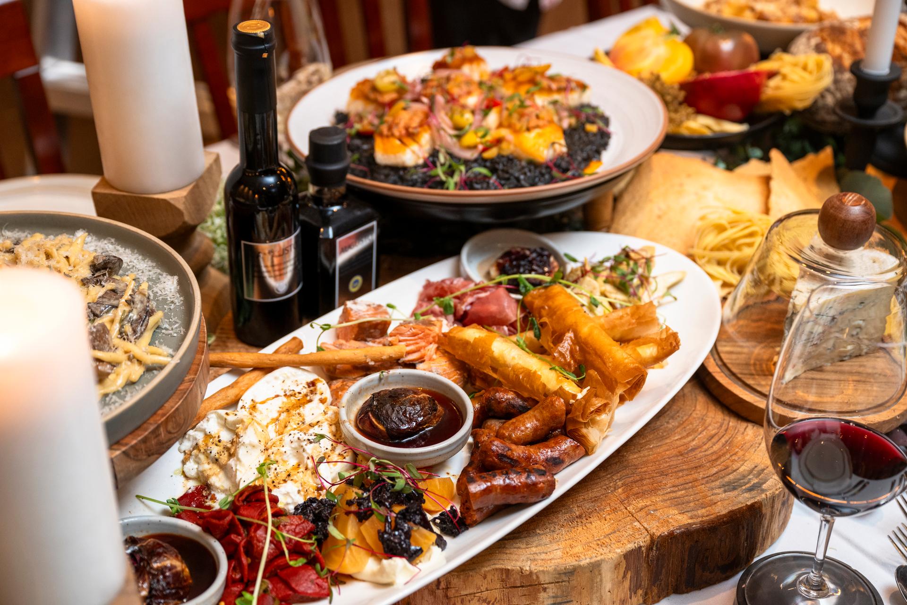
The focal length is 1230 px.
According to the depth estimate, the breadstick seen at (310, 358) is 816 millimeters from the camera.
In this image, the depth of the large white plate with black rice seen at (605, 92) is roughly 1097 millimeters.
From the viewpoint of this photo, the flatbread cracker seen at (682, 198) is 1034 millimeters away.
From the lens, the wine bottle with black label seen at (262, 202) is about 809 millimeters away.
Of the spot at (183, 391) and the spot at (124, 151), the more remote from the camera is the spot at (124, 151).
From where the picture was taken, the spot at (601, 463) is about 805 millimeters away.
